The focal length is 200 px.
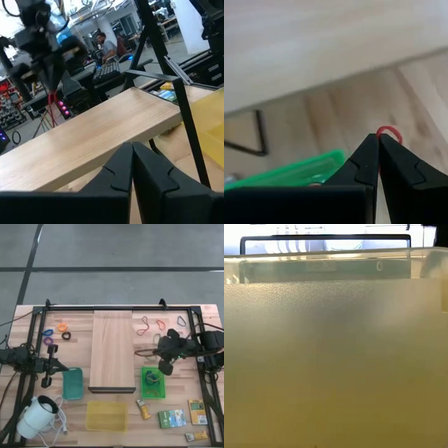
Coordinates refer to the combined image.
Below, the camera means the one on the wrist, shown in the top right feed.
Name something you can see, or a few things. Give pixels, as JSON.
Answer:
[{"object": "red rubber band", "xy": [387, 132]}]

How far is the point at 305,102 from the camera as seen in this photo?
34.9cm

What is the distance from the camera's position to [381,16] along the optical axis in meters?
0.22

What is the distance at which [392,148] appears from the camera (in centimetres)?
8.3

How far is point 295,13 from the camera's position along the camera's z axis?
9.09 inches

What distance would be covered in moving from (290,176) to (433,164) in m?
0.20

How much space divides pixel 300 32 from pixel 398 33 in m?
0.10

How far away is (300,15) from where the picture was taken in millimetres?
229

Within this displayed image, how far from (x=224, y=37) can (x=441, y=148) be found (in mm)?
313

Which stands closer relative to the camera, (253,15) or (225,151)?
(253,15)

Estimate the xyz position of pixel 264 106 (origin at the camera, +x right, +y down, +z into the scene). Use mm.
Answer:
(-66, -5, 200)

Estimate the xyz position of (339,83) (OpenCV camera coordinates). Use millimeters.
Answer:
(4, -28, 200)

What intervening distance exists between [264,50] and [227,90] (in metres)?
0.05

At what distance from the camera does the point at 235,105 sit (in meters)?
0.19

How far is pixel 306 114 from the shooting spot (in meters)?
0.34

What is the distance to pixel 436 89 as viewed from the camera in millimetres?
329

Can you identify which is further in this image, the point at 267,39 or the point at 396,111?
the point at 396,111
